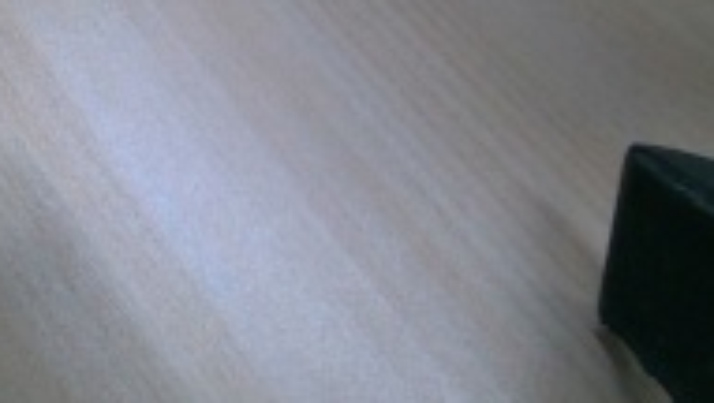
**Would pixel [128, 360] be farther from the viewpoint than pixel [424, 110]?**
No

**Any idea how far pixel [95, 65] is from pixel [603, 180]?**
7.2 centimetres

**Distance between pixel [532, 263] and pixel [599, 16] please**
4.3 centimetres

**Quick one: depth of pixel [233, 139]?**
11.1 centimetres

